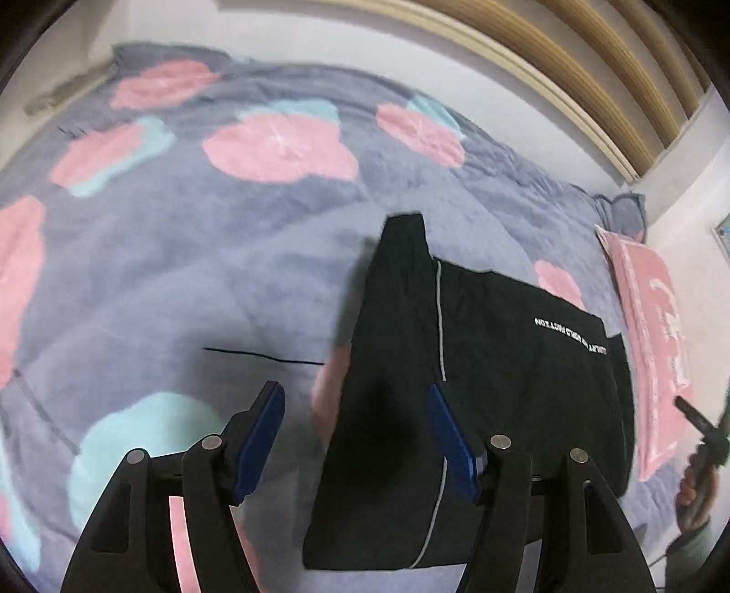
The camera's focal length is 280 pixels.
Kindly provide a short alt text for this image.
Dark clothing lies on a patterned bedspread in front of black grippers.
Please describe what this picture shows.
A wide-angle view shows a black garment lying on a grey-blue bedspread with pink and pale turquoise floral shapes, with black gripper parts in the foreground.
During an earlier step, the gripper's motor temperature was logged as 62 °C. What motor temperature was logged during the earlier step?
62 °C
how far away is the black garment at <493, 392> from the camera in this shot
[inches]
8.1 inches.
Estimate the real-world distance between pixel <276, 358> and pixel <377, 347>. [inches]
3.7 inches.
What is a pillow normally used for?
Resting the head
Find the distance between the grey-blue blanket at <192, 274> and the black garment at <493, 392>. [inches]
11.3 inches.
